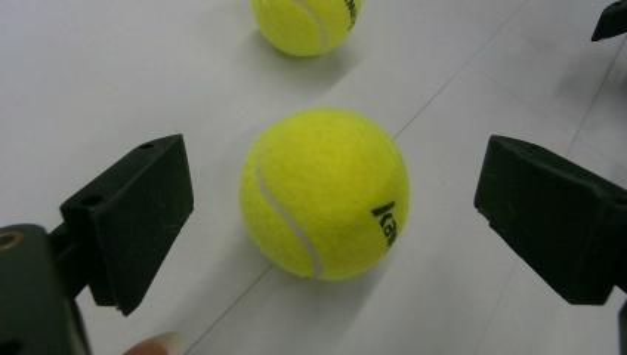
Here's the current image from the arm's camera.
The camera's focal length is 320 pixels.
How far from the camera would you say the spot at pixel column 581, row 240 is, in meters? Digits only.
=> 0.066
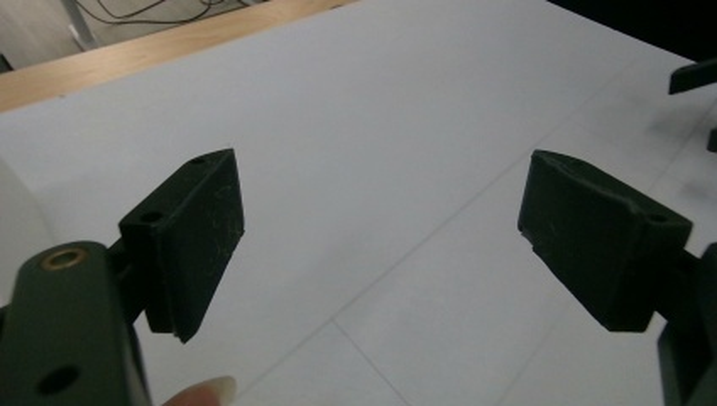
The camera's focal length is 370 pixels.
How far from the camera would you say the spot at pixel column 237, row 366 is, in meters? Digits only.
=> 0.191
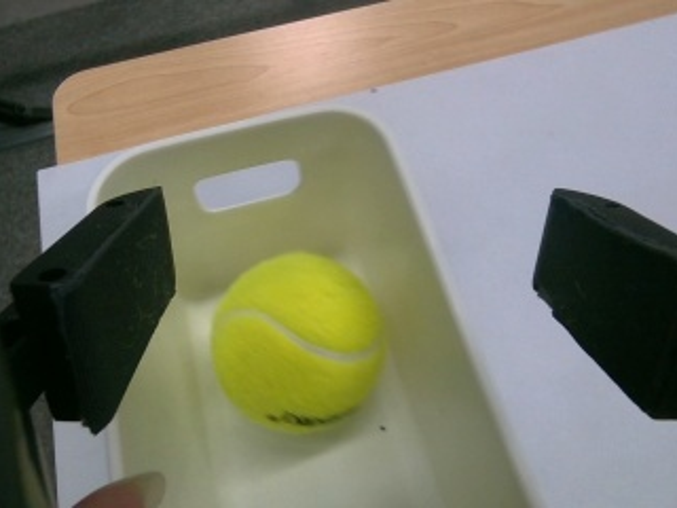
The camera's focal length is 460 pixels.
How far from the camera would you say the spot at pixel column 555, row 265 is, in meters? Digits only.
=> 0.095
